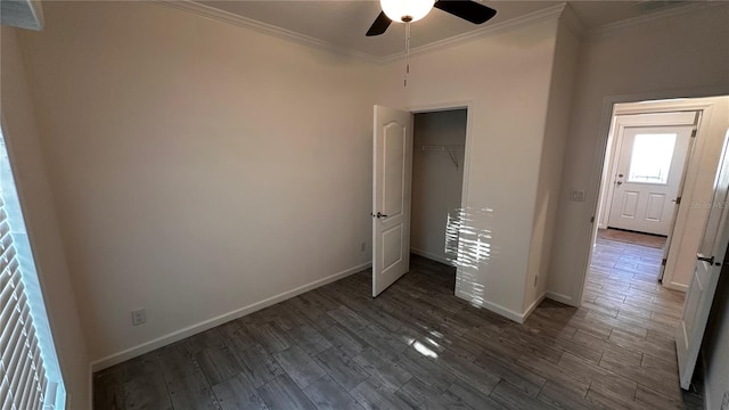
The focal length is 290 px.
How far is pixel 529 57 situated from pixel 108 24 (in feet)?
9.59

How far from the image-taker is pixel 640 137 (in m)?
5.30

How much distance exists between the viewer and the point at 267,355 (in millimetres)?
2166

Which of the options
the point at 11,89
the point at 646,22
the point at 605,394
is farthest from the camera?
the point at 646,22

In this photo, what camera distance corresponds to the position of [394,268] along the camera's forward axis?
131 inches

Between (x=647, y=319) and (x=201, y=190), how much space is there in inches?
162

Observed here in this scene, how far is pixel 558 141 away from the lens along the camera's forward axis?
2549mm

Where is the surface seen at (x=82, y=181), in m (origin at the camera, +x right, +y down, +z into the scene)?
(-1.76, -0.15, 1.78)

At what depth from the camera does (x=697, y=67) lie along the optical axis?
2078mm

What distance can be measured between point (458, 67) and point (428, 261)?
2.47m

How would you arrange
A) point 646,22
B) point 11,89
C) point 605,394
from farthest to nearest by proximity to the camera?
point 646,22 → point 605,394 → point 11,89

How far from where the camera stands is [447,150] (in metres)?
3.73

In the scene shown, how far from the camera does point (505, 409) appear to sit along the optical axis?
5.70 feet

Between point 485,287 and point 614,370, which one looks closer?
point 614,370

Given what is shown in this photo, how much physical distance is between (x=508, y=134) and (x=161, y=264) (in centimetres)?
297

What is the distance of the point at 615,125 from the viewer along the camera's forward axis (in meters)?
5.47

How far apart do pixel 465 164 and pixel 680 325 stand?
2126 millimetres

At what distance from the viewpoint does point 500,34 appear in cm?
239

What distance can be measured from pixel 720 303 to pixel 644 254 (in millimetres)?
3043

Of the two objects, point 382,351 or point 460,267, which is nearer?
point 382,351

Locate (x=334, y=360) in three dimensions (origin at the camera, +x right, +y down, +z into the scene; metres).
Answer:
(-0.23, 1.16, 2.13)

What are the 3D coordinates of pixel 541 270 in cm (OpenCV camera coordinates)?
(175, 65, 282)

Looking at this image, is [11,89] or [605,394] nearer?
[11,89]
